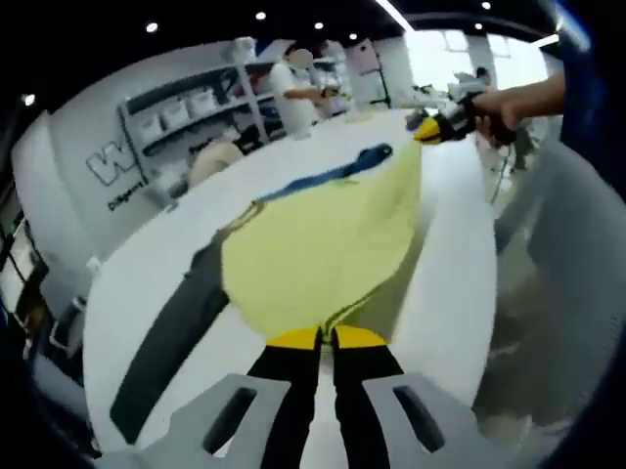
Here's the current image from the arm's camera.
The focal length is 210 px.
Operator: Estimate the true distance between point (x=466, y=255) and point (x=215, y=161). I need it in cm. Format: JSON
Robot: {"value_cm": 157.6}
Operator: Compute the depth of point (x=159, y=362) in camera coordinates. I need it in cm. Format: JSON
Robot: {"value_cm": 18.6}
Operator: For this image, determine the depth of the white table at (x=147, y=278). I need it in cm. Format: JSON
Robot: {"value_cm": 36.3}
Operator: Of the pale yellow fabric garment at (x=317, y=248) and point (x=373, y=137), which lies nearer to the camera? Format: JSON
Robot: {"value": "pale yellow fabric garment at (x=317, y=248)"}
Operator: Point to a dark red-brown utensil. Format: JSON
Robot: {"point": null}
